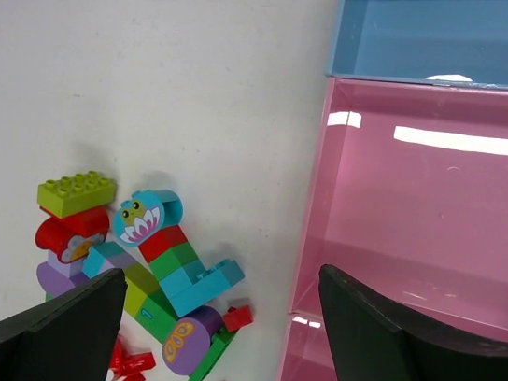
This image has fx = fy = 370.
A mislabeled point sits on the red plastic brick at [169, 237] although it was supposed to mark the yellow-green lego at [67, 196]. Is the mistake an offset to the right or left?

right

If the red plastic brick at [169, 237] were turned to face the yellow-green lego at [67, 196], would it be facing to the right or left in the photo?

left

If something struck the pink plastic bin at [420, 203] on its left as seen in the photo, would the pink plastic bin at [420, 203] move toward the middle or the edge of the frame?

the edge

